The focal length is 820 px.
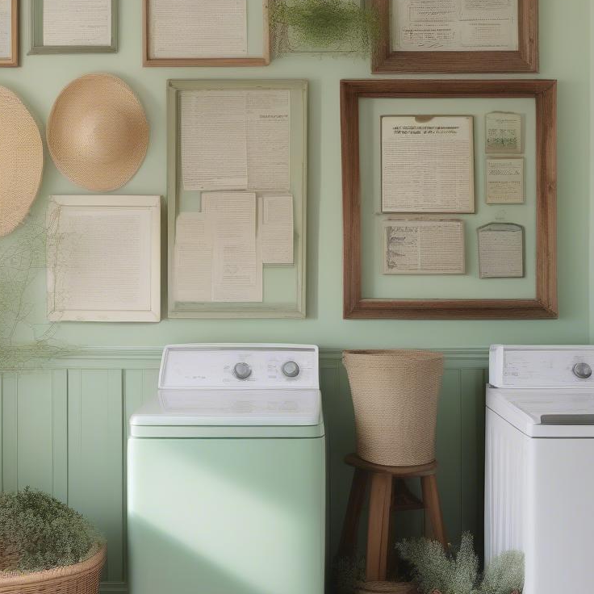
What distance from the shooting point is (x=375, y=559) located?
2.55m

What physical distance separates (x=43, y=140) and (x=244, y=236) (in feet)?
2.53

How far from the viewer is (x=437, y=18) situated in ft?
9.42

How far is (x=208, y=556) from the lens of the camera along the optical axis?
2.21 meters

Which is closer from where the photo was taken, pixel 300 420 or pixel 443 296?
pixel 300 420

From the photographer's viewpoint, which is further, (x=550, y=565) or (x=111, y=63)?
(x=111, y=63)

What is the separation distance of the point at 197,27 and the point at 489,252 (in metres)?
1.29

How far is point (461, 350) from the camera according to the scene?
288 cm

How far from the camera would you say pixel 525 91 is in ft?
9.41

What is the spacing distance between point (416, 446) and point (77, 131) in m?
1.54

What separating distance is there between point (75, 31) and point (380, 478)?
1.83 m

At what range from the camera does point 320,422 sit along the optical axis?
2250 millimetres

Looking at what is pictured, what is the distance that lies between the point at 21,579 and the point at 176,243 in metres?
1.21

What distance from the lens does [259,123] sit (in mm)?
2855

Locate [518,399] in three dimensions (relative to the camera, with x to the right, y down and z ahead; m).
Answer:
(0.66, 0.30, 2.44)

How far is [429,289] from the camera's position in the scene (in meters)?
2.89

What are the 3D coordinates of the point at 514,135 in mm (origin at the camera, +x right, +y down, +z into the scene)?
(762, -564, 2890)

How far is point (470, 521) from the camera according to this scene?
288 centimetres

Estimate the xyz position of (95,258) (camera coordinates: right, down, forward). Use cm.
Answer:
(-70, -13, 284)

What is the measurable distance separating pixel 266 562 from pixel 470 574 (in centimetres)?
60
